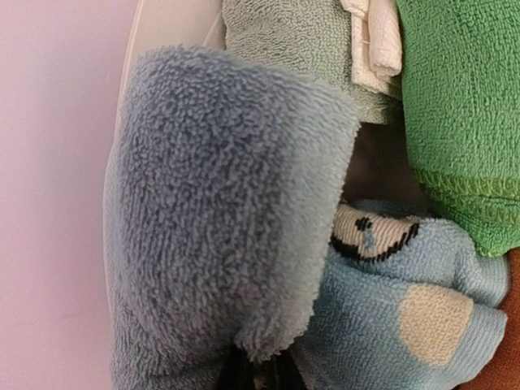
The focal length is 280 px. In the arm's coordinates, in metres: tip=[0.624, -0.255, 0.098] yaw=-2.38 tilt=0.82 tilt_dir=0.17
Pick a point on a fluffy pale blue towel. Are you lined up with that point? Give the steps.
Fluffy pale blue towel: at (219, 203)
Spot straight below the gripper: (259, 343)
Gap right in the image ≈ 0.009 m (as if seen from straight overhead; perspective puts the point's pixel left of the landing spot)
Gap up in the image ≈ 0.053 m
Image right, in the arm's axes = (cos(yaw), sin(yaw)) = (cos(-2.38), sin(-2.38)) = (-0.724, -0.690)
Image up, in the arm's axes = (-sin(yaw), cos(yaw)) = (0.690, -0.724)
Move = gap right × image right + gap up × image up = 0.009 × (-0.724, -0.690) + 0.053 × (0.690, -0.724) = (0.030, -0.045) m
Goal = tip + move = (0.624, -0.255) + (0.030, -0.045) = (0.654, -0.300) m
Distance to move = √(0.030² + (-0.045)²) = 0.054 m
Lined up (within 0.02 m)? 0.054 ≥ 0.02, so no
